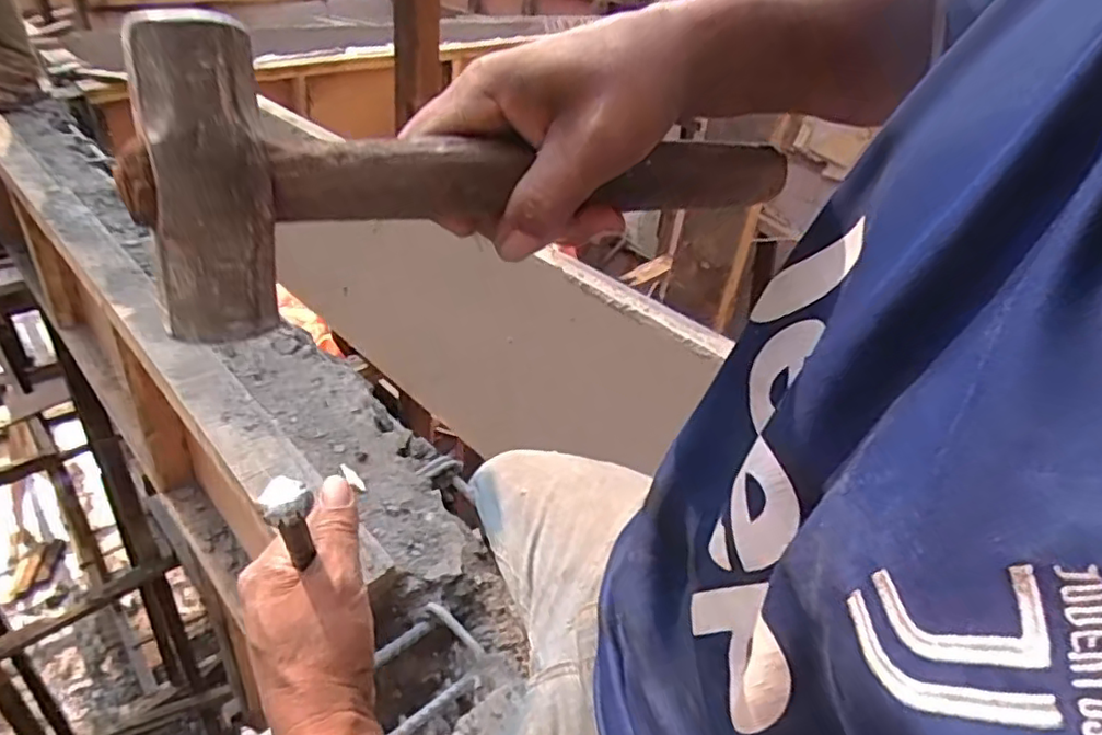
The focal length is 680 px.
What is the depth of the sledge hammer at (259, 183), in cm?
27.7
